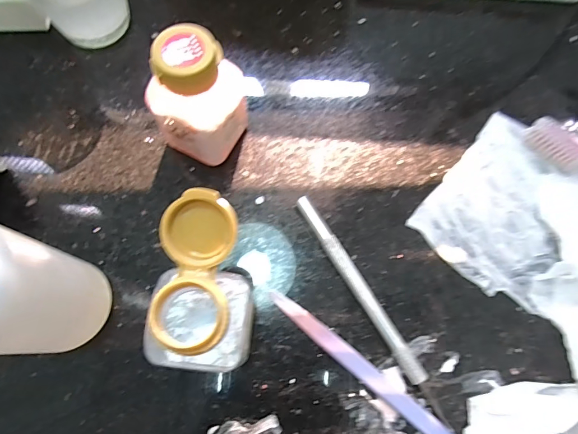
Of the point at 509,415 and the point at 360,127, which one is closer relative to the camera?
the point at 509,415

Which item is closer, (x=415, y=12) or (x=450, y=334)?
(x=450, y=334)

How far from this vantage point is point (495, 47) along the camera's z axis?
27.1 centimetres

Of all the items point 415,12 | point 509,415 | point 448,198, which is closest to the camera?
point 509,415

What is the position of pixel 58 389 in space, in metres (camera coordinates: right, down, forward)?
(-0.117, 0.088, 0.190)

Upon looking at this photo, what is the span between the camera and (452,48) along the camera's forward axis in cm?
27.0

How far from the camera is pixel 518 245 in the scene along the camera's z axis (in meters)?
0.224

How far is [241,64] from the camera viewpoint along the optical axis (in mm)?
256

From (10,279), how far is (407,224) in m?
0.193

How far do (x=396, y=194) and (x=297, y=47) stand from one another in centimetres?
12.4

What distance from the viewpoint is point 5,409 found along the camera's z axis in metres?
0.186

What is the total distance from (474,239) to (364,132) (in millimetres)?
93

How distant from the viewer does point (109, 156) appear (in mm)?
232

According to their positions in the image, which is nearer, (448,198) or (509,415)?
(509,415)

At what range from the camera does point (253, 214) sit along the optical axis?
0.225m

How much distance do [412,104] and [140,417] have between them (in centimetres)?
24.3

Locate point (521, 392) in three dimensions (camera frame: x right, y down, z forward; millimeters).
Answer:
(117, 89, 192)

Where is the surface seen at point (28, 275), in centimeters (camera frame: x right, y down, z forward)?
(-9.1, 2.0, 13.1)

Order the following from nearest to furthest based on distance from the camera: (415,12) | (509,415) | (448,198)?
(509,415) → (448,198) → (415,12)

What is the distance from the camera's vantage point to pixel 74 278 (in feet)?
0.526

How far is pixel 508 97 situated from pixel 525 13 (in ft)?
0.264

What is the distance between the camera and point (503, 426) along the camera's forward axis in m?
0.184

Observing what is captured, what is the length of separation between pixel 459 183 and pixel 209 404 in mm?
191
